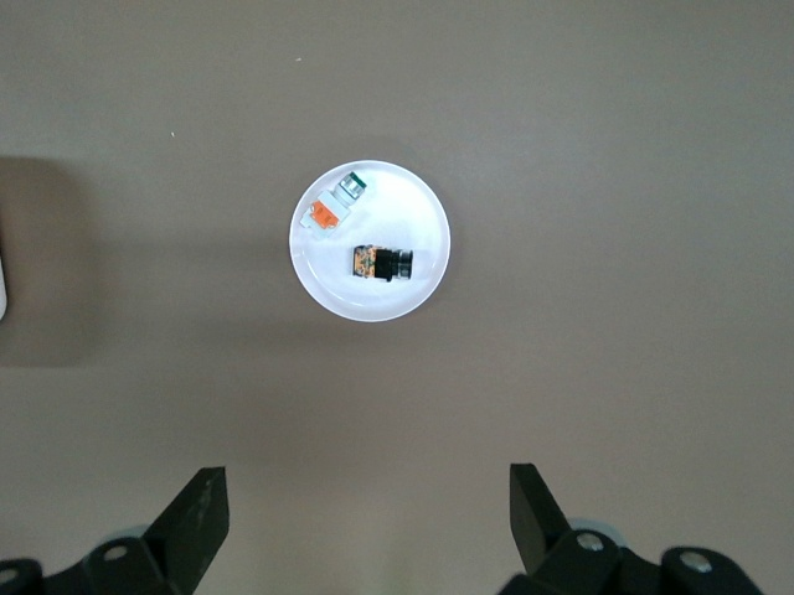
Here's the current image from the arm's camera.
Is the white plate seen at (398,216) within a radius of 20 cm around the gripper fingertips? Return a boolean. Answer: False
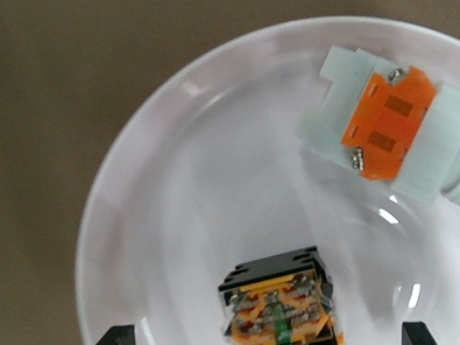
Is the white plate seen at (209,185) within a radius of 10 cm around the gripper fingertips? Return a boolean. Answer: True
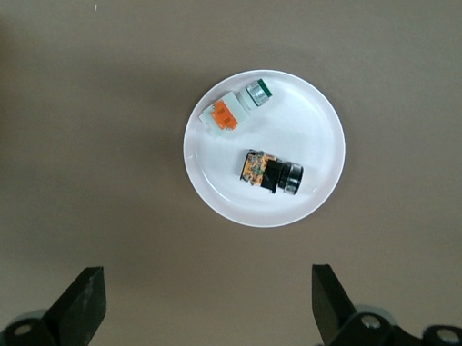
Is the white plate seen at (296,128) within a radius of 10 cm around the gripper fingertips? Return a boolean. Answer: False
